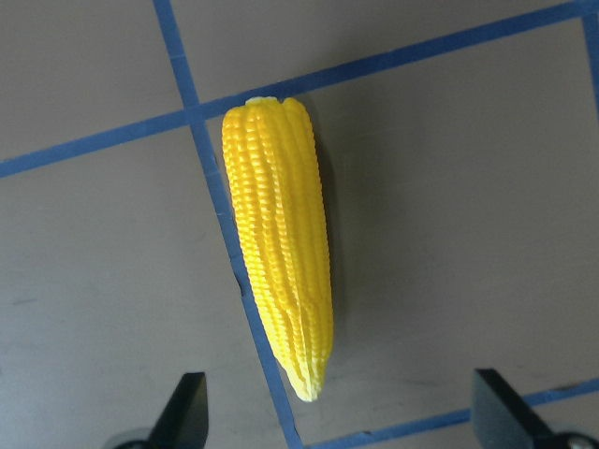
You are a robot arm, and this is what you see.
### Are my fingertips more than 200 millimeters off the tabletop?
No

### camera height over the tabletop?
About 270 millimeters

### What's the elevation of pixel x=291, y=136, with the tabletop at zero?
About 42 millimeters

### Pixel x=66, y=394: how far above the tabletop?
About 0 millimeters

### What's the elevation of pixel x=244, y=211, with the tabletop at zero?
About 38 millimeters

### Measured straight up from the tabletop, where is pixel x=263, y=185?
About 44 millimeters

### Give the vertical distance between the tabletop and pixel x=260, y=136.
About 46 millimeters

